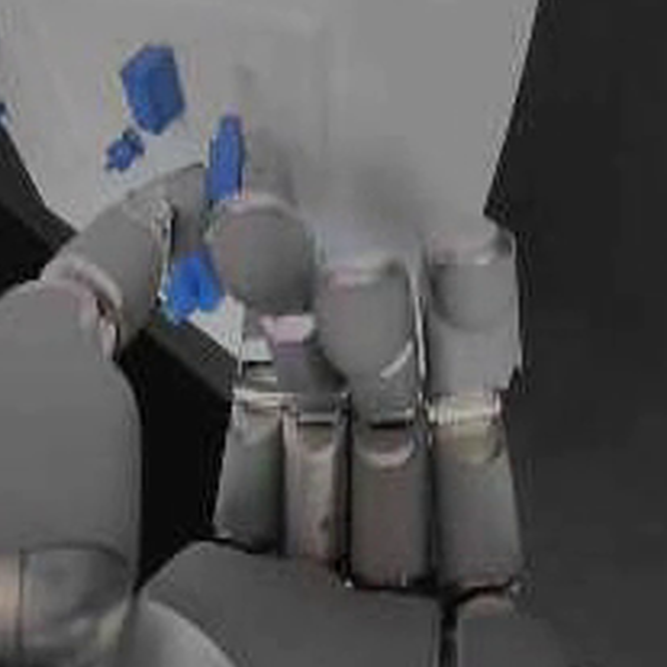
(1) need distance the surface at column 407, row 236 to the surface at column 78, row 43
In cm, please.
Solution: Roughly 15.4 centimetres
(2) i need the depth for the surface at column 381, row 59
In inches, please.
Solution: Roughly 4.2 inches
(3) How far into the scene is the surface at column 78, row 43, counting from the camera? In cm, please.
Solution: Roughly 15.5 centimetres
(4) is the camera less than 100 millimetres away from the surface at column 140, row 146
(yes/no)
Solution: No
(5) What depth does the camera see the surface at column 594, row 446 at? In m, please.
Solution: Roughly 0.165 metres
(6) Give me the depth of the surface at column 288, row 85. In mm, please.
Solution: Roughly 116 millimetres
